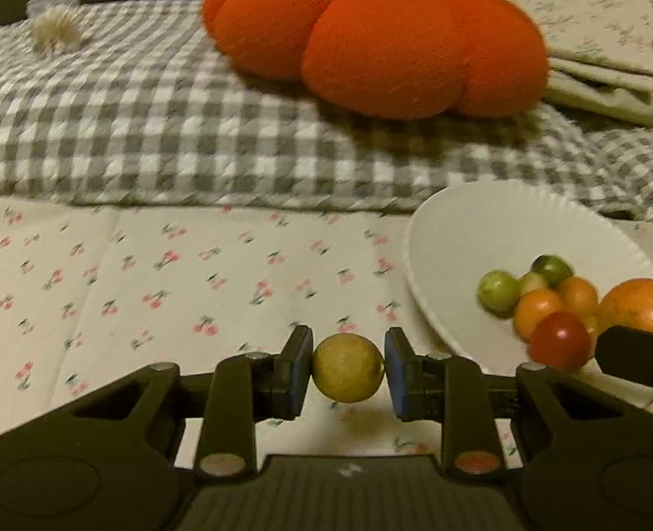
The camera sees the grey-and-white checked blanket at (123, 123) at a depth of 31 centimeters.
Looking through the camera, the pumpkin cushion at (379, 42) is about 28 centimeters away.
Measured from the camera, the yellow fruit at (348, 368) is 15 centimeters away.
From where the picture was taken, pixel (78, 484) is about 5 centimeters away.
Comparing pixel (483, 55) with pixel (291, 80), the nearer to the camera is pixel (483, 55).
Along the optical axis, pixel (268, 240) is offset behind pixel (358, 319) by 4 centimeters.
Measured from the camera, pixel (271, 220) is 32 centimeters away.
